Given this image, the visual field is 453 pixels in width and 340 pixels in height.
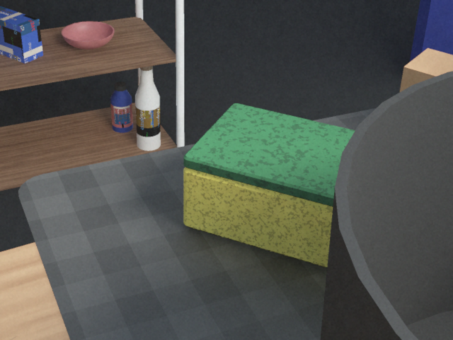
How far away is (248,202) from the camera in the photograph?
343mm

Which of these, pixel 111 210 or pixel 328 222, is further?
pixel 111 210

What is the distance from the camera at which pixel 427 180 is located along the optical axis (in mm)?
271

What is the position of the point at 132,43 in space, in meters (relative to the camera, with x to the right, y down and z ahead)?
(-0.229, -0.309, 1.856)

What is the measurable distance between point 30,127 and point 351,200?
1.871 metres

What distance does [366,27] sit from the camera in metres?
2.661

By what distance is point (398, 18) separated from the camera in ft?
8.999

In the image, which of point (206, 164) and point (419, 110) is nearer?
point (419, 110)

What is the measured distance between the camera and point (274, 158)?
347mm

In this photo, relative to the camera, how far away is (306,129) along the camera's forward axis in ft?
1.213

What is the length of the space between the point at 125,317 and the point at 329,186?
103 mm

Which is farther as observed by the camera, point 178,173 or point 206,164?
point 178,173

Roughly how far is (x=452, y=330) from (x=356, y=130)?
0.129 m

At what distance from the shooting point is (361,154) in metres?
0.220

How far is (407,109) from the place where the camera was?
0.796 ft

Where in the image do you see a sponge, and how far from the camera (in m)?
(265,181), 0.333 m

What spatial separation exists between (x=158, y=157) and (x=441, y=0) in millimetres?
1900

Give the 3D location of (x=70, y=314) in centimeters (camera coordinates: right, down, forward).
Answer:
(-6.5, 6.0, 31.6)
